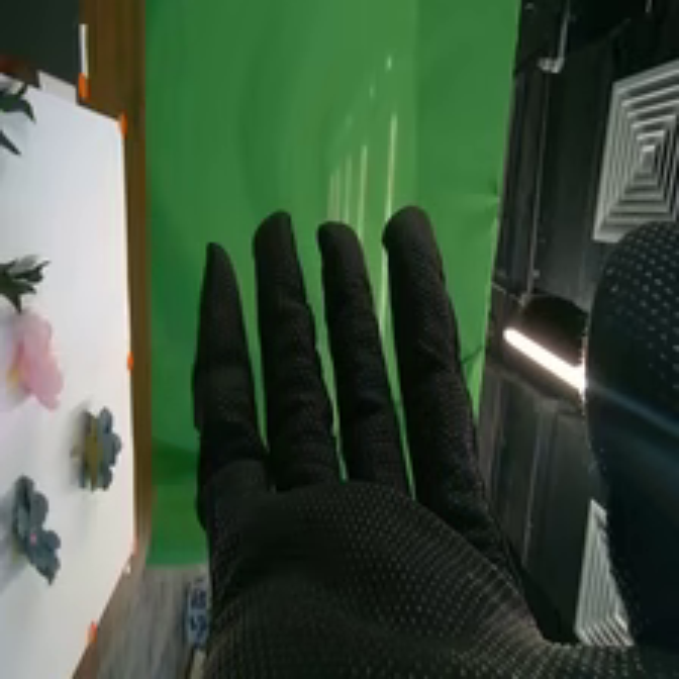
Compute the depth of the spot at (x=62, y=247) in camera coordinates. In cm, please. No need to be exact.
30
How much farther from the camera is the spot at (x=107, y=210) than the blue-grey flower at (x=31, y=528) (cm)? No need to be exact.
11
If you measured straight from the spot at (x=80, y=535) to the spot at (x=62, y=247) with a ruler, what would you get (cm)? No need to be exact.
16
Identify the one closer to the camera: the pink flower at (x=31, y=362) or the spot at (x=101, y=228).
pink flower at (x=31, y=362)
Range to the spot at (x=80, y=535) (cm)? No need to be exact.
33
